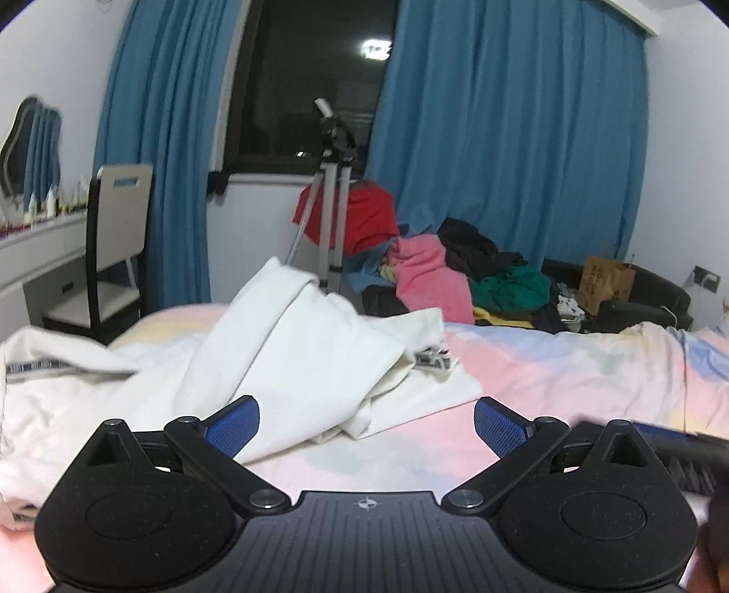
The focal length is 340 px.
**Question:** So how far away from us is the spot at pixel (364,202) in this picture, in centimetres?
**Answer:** roughly 136 cm

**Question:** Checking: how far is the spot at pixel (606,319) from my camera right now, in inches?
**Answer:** roughly 43 in

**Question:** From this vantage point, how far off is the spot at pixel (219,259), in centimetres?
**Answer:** roughly 180 cm

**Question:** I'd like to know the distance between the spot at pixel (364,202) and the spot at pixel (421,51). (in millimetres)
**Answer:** roughly 924 mm

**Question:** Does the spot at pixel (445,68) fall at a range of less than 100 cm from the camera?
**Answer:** no

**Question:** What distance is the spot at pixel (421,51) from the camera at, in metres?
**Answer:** roughly 1.33 m

